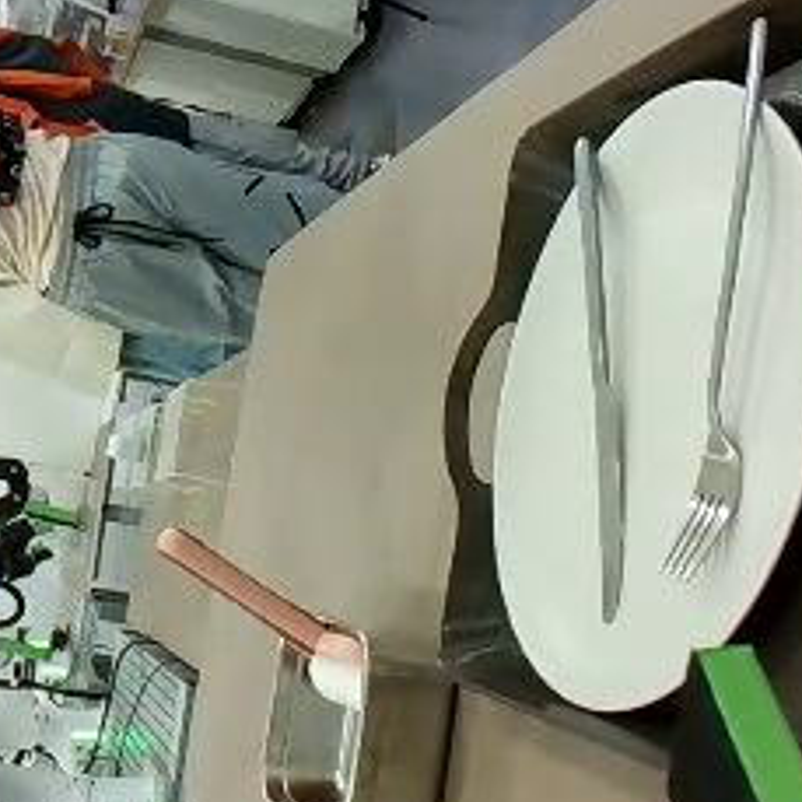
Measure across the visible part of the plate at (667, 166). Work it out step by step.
Actual size ~ 25.3 cm
Edge pixels: (607, 708), (721, 81)
Size in the image = sqrt((721 - 607)**2 + (708 - 81)**2) = 637 px
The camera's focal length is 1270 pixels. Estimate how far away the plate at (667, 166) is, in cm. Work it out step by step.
Distance from the camera = focal length * actual size / size in the image = 1270 * 25.3 / 637 = 50.4 cm
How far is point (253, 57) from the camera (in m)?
4.493
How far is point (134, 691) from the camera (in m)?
2.649
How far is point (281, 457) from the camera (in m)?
1.135
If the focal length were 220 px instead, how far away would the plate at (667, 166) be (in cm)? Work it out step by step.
Distance from the camera = focal length * actual size / size in the image = 220 * 25.3 / 637 = 8.7 cm
